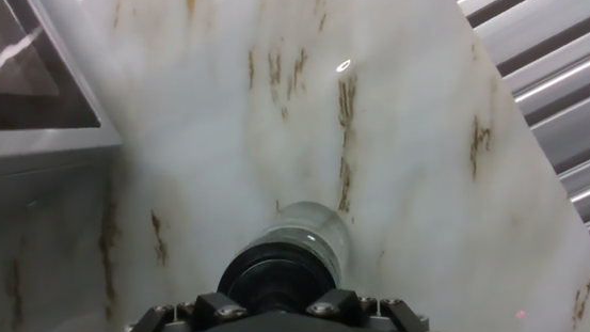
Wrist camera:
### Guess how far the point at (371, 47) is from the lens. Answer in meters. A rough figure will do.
0.34

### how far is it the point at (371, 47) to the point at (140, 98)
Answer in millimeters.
181

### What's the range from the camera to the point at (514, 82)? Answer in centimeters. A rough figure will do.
34

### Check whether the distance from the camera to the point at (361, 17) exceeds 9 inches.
yes

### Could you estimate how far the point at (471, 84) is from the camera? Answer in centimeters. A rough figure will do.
34

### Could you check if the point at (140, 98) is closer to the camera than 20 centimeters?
no

